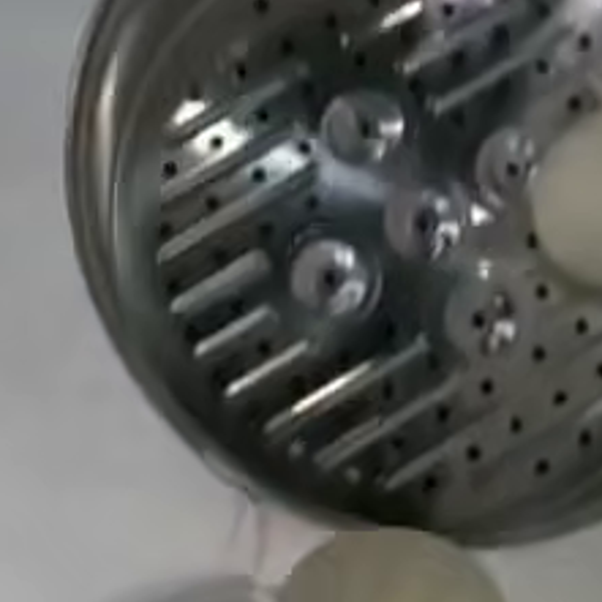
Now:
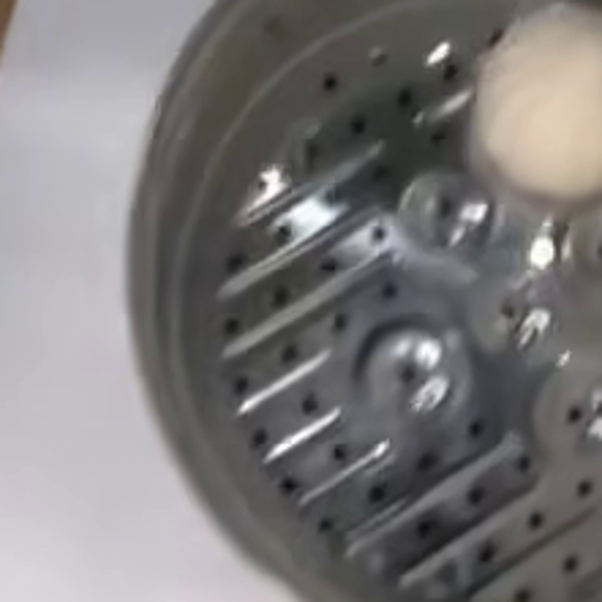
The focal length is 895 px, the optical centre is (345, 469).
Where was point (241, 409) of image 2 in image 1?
[173, 306]
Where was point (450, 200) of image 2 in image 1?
[369, 118]
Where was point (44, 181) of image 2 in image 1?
out of view
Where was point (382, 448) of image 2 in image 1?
[304, 344]
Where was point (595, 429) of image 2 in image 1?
[498, 332]
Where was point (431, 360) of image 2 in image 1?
[349, 266]
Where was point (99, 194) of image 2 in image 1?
[43, 113]
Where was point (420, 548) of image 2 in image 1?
[338, 436]
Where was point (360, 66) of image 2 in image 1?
out of view
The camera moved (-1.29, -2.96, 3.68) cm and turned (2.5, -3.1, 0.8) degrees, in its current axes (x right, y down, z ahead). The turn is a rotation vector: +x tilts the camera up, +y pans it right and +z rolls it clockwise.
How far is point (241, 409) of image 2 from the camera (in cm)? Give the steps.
Match in image 1: (173, 306)
Lens distortion: small
With the camera's turn undone = (173, 306) rotated by (-2.5, 3.1, -0.8) degrees = (222, 349)
Parallax in y = 349 − 409 = -60 px
Pixels from centre = 349 − 469 = -120 px
Depth = (focal length × move down − pixels from centre × move ahead) / parallax = (895 × (-2.96) − (-120) × 3.68) / (-60) = (-2649.2 − (-441.6)) / (-60) = -2207.6 / (-60) = 36.8 cm
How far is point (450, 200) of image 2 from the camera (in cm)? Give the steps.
Match in image 1: (369, 118)
Lens distortion: small
With the camera's turn undone = (369, 118) rotated by (-2.5, 3.1, -0.8) degrees = (412, 161)
Parallax in y = 161 − 200 = -39 px
Pixels from centre = 161 − 469 = -308 px
Depth = (focal length × move down − pixels from centre × move ahead) / parallax = (895 × (-2.96) − (-308) × 3.68) / (-39) = (-2649.2 − (-1133.44)) / (-39) = -1515.76 / (-39) = 38.9 cm
